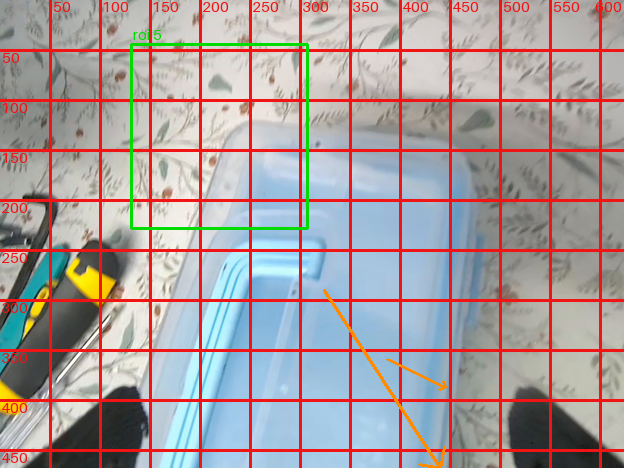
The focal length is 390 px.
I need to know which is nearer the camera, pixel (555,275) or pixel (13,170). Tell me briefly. Pixel (555,275) sits closer.
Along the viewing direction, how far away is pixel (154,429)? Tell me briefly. 188mm, roughly.
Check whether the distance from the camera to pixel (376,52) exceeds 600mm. No.
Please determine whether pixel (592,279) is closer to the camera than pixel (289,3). Yes.
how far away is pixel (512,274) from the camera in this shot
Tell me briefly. About 283mm.
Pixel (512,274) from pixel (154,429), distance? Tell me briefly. Around 242mm.
